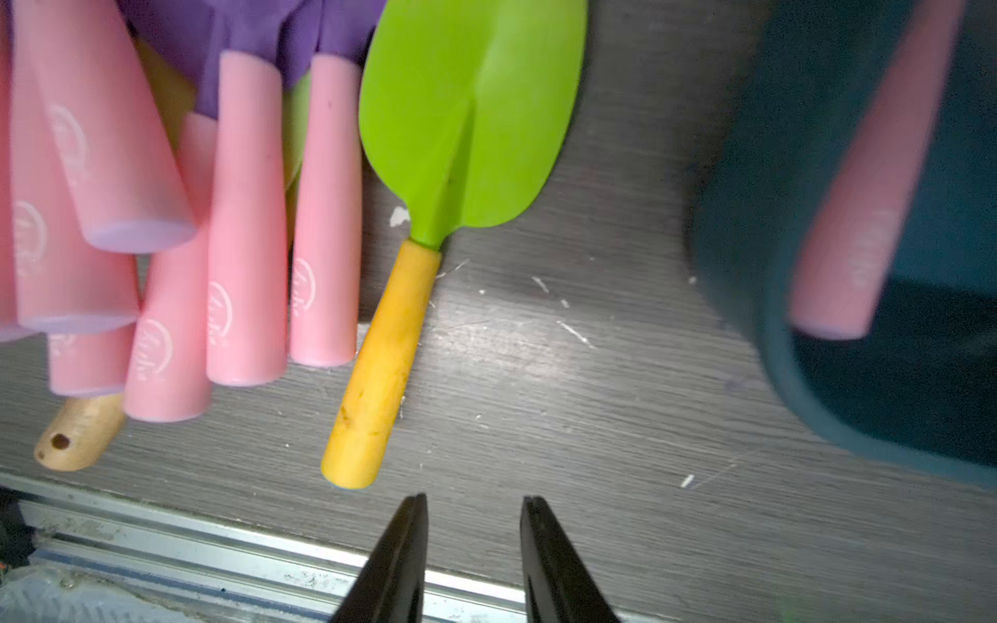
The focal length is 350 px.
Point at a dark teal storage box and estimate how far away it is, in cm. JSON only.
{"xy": [870, 409], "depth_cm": 9.9}
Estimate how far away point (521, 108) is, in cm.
12.3
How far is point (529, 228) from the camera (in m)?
0.143
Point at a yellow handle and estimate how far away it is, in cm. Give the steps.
Location: (375, 390)
Edges: (343, 487), (423, 246)
Apparent size = sqrt((423 - 343)**2 + (487 - 246)**2) = 254 px
Physical size ~ 9.8 cm
Distance = focal length * physical size / apparent size = 350 * 9.8 / 254 = 13.5 cm
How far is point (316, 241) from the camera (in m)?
0.124
